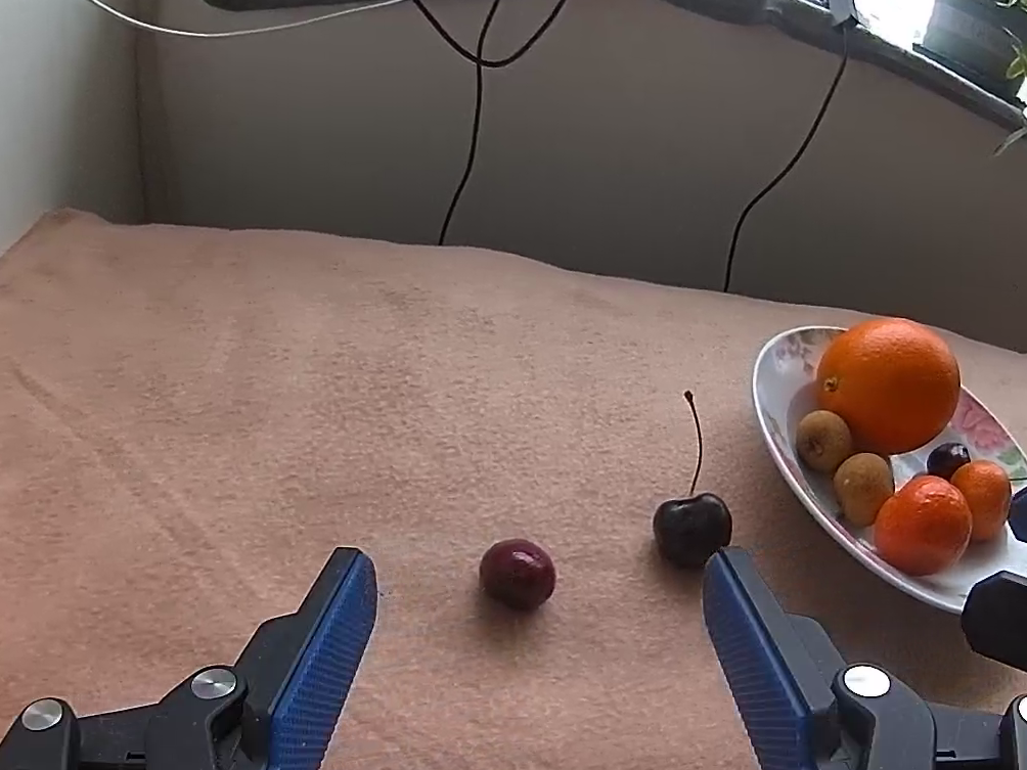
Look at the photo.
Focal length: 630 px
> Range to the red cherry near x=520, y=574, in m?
Roughly 0.184 m
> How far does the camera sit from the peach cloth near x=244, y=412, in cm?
Roughly 22.5 cm
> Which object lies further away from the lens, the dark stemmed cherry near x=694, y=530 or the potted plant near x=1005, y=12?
The potted plant
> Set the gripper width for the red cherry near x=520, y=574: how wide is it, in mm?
Roughly 24 mm
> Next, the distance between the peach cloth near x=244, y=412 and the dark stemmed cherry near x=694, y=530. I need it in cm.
Roughly 17.3 cm
